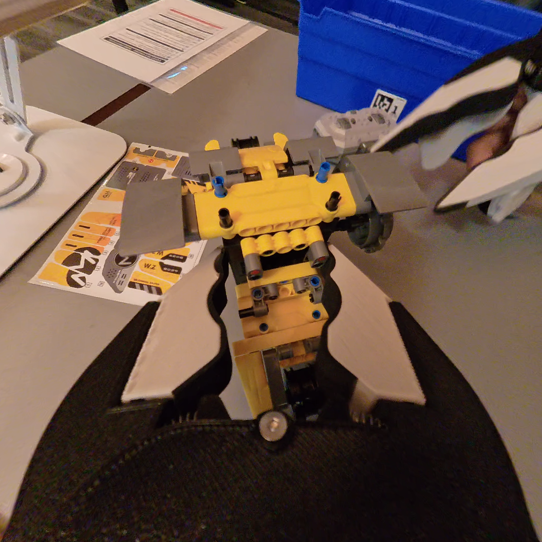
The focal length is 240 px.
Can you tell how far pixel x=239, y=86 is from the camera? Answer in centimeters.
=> Approx. 37.1 cm.
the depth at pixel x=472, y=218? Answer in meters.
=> Approx. 0.282 m.
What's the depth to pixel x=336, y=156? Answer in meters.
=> Approx. 0.123 m.
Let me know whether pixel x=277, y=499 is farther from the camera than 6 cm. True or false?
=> False.
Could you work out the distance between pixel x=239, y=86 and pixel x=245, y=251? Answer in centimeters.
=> Approx. 37.9 cm.
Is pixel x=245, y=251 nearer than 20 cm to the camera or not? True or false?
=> True.
